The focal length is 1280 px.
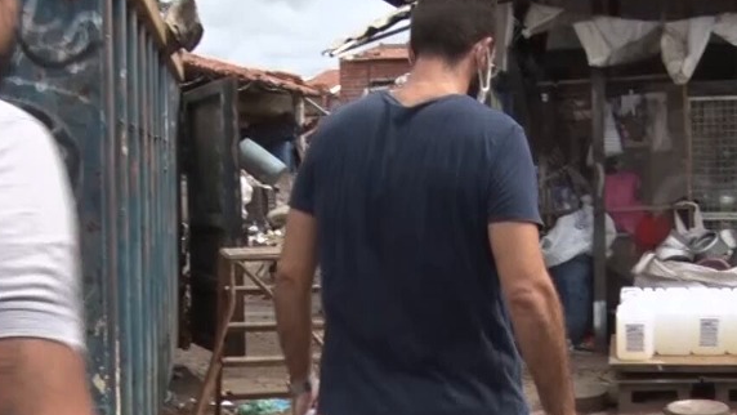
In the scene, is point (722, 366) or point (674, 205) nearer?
point (722, 366)

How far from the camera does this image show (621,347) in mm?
8093

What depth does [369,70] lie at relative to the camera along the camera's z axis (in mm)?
31669

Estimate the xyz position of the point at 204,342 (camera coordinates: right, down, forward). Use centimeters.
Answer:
(-127, 104, 990)

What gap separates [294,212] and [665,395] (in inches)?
222

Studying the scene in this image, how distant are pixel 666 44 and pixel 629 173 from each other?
1130 millimetres

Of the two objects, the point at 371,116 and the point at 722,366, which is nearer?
the point at 371,116

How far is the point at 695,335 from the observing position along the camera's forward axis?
316 inches

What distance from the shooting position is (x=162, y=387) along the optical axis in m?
7.74

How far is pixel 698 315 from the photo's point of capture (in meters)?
8.04

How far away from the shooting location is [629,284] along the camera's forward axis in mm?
10621

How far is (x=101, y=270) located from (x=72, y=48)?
2.40 ft

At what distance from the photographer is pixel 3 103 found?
132 cm

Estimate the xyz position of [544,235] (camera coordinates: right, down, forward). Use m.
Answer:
(1.48, 0.24, 10.78)

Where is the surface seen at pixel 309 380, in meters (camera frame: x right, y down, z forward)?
(-0.15, 0.45, 3.28)

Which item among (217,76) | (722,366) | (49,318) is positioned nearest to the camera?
(49,318)

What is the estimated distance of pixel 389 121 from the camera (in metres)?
2.93

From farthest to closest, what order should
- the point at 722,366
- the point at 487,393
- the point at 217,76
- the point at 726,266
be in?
the point at 217,76 > the point at 726,266 > the point at 722,366 > the point at 487,393

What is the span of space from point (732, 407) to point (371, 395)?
18.7 ft

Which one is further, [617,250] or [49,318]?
[617,250]

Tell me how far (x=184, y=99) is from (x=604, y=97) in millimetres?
3403

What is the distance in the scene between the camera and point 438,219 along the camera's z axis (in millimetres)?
2837

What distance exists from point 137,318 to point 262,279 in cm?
199
